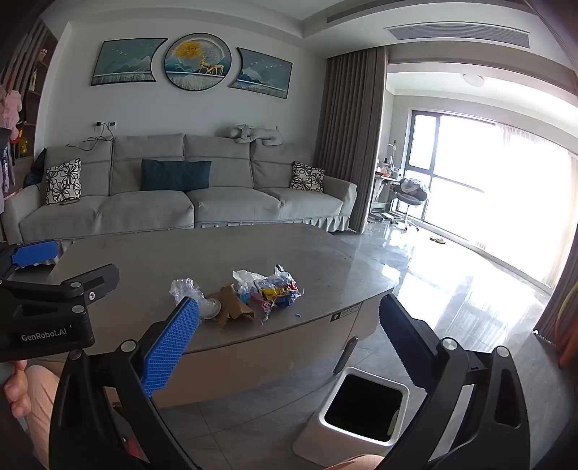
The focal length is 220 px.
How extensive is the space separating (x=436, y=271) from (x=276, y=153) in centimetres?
223.8

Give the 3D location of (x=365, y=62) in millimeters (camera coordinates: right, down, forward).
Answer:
(1025, -2342, 2122)

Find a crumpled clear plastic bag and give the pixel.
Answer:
[188,289]

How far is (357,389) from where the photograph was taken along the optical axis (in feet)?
1.72

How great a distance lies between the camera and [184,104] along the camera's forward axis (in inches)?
76.36

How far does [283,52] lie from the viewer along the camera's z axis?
2236 millimetres

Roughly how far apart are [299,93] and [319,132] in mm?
668

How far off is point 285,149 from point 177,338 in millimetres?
2761

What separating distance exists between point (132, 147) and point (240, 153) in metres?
1.18

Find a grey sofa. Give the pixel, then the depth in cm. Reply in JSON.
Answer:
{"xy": [188, 203], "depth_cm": 154.5}

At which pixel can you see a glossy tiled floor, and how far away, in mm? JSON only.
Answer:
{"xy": [452, 275], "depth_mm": 1897}

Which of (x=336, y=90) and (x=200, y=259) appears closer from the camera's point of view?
(x=200, y=259)

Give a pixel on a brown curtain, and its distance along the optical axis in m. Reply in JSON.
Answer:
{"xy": [347, 145], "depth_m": 2.653}

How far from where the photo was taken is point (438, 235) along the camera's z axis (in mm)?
3407

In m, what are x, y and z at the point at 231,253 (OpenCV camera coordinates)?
(-0.208, 0.052, 0.799)

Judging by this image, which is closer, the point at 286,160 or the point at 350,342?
the point at 350,342

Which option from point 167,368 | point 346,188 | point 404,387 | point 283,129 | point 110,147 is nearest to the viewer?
point 167,368

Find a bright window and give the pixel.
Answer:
[506, 188]

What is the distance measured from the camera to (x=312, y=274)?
74.0 cm

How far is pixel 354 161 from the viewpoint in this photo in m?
2.59

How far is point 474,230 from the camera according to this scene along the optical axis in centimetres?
289.5

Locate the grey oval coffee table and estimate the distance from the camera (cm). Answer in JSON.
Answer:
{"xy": [173, 250], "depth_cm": 75.1}

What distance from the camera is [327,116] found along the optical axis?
2.85 metres
